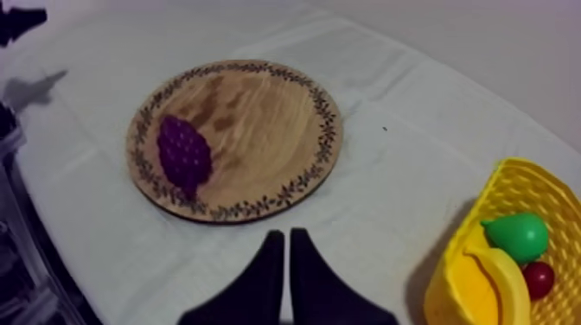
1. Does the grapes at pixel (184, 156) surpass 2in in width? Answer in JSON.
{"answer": true}
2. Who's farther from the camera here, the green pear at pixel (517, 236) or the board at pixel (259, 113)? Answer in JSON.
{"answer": "board"}
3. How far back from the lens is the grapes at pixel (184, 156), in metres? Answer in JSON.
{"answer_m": 0.364}
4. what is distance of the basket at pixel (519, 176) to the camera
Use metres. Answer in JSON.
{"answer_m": 0.329}
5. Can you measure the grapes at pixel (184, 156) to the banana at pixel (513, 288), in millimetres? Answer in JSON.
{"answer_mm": 399}
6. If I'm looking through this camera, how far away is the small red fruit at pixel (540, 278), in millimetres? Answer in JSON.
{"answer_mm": 300}
